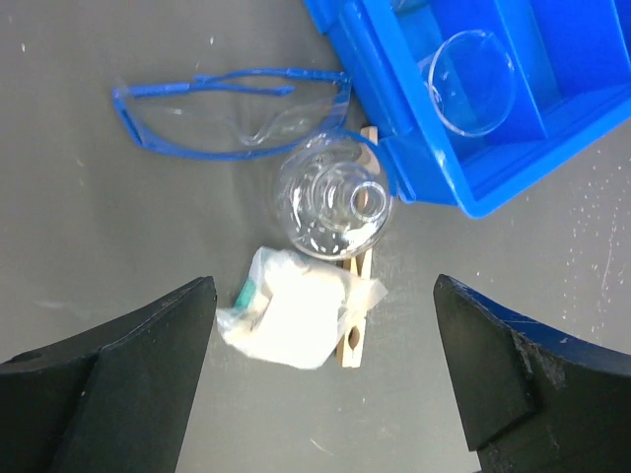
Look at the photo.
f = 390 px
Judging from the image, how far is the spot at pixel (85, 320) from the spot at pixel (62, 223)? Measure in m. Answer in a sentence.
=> Measured point to point, the spot at pixel (85, 320) and the spot at pixel (62, 223) are 0.064 m apart.
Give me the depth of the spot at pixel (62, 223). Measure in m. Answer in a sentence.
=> The z-distance from the camera to the spot at pixel (62, 223) is 0.235 m.
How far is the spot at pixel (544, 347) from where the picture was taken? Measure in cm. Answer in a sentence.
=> The distance between the lens and the spot at pixel (544, 347) is 7.9 cm.
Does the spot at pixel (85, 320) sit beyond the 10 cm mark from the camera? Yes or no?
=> yes
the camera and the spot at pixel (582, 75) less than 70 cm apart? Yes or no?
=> yes
